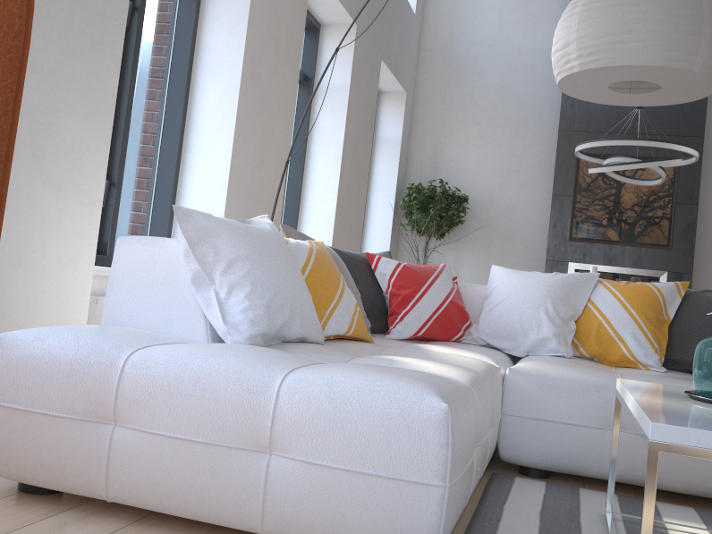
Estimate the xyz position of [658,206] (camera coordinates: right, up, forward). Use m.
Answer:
(3.24, 0.66, 8.63)

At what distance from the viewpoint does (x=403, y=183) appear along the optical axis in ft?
31.6

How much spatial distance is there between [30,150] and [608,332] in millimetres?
2528

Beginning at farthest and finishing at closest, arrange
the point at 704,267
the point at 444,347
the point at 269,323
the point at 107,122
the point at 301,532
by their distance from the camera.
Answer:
the point at 704,267
the point at 107,122
the point at 444,347
the point at 269,323
the point at 301,532

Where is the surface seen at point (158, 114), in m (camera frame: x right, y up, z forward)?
(-1.22, 0.94, 4.82)

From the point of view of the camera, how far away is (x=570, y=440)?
2942 millimetres

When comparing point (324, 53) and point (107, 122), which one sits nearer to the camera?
point (107, 122)

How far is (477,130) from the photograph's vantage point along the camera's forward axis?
9509 millimetres

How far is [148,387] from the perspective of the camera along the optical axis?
1914 millimetres

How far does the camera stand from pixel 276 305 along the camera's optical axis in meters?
2.44

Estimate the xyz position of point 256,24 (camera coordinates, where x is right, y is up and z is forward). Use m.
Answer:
(-0.63, 1.54, 4.96)

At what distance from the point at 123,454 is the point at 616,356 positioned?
7.55ft

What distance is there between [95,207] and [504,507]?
215 centimetres

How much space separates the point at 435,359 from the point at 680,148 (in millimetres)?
4635

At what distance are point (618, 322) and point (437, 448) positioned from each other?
204cm

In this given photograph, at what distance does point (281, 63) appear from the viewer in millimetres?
5432

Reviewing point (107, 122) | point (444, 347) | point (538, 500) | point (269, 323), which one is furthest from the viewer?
point (107, 122)

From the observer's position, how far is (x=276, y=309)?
244 cm

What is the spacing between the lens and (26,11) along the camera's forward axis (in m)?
0.36

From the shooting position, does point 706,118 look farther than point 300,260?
Yes

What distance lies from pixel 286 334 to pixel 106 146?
5.09 feet

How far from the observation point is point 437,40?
382 inches

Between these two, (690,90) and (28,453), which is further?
(690,90)
